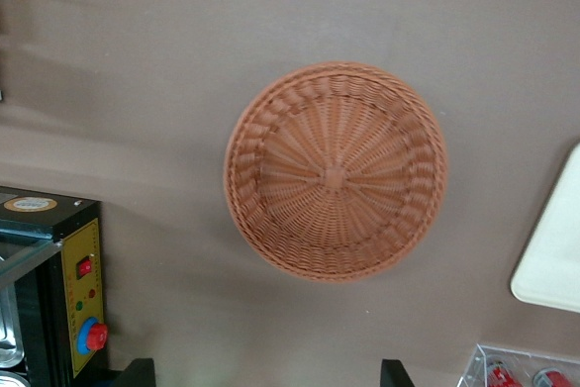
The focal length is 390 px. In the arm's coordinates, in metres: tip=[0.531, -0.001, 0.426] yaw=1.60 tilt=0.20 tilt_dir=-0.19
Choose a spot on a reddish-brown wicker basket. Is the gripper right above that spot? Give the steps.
Reddish-brown wicker basket: pixel (335, 167)
Spot straight below the gripper: (301, 178)
Error right in the image ≈ 0.047 m
Error up in the image ≈ 0.016 m
Image right, in the arm's axes = (cos(yaw), sin(yaw)) = (cos(1.60), sin(1.60)) = (-0.029, 1.000)
Image up, in the arm's axes = (-sin(yaw), cos(yaw)) = (-1.000, -0.029)
Move = error right * image right + error up * image up = 0.047 * (-0.029, 1.000) + 0.016 * (-1.000, -0.029) = (-0.017, 0.047) m
Target = tip + move = (0.531, -0.001) + (-0.017, 0.047) = (0.514, 0.046) m
Length of the move = sqrt((-0.017)^2 + 0.047^2) = 0.050 m
Lined up (within 0.02 m)? 0.050 >= 0.02, so no
